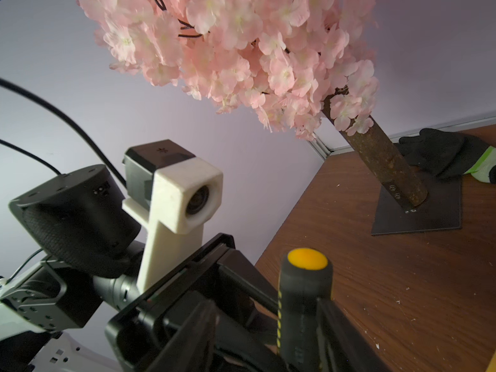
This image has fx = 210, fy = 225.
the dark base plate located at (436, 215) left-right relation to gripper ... right
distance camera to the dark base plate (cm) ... 35.9
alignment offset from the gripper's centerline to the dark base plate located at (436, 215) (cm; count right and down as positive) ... 29.9, 10.5
